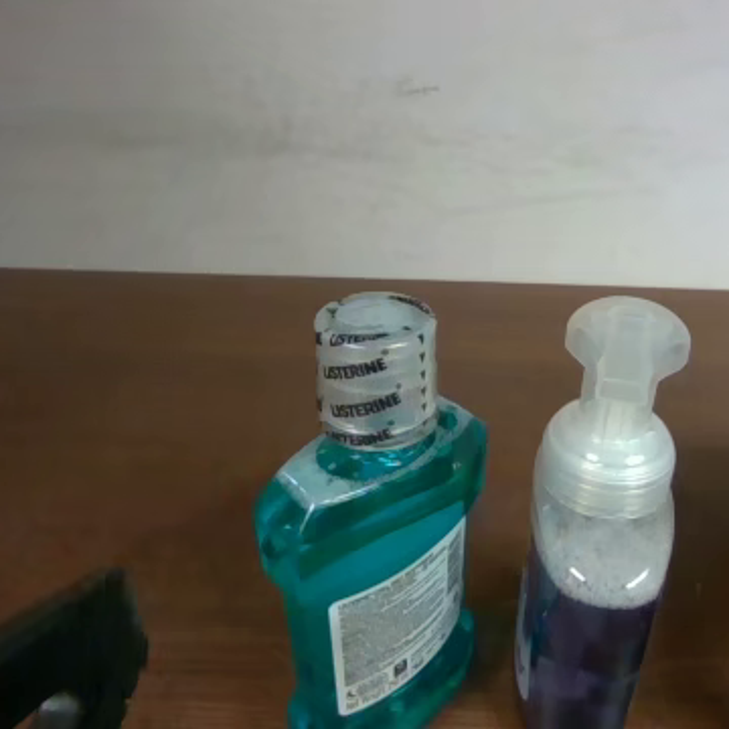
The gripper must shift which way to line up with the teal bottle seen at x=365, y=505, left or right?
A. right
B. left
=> B.
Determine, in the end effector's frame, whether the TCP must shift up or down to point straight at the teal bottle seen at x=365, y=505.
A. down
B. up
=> A.
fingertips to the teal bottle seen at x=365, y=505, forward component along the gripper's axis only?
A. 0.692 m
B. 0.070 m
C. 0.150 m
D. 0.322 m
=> B.
